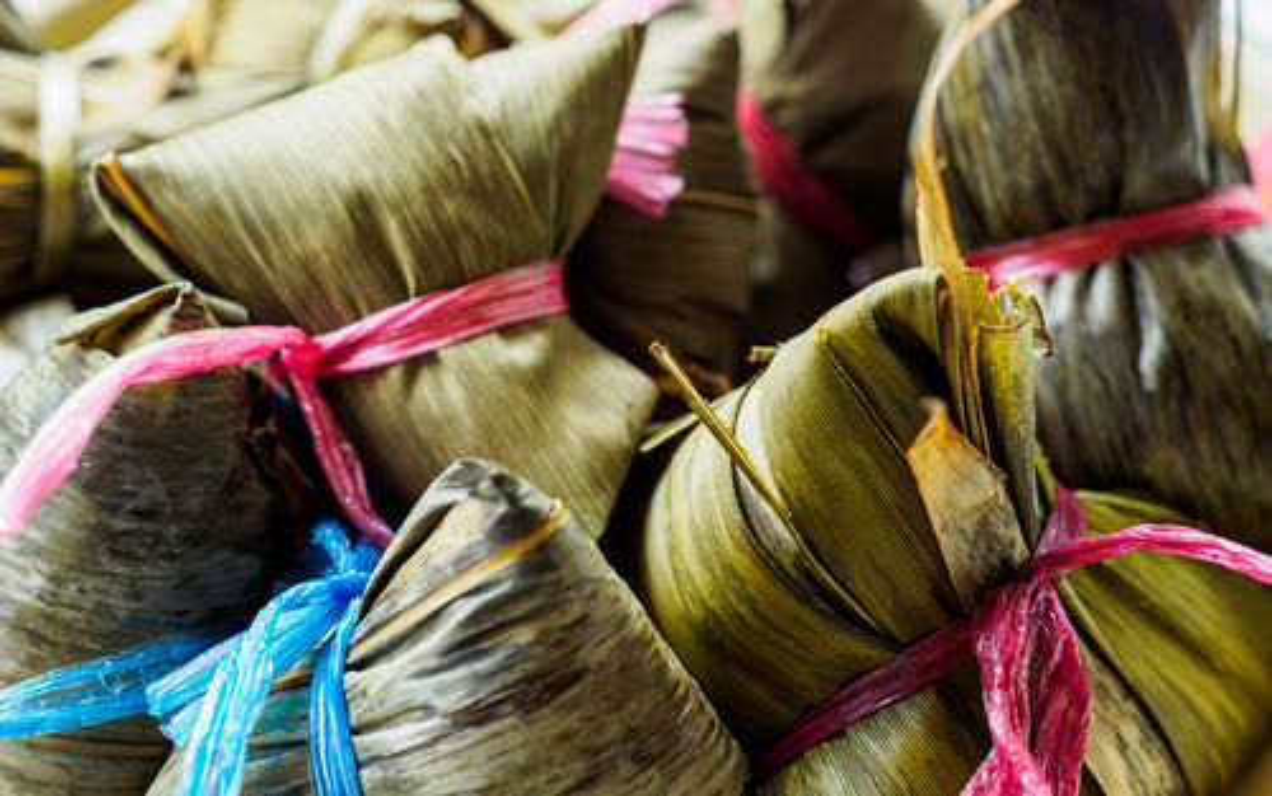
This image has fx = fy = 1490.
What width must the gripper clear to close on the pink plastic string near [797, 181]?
0.9 centimeters.
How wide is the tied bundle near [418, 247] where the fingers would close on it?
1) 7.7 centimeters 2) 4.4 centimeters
1
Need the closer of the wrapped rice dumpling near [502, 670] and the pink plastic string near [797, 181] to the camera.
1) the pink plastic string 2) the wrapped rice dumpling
2
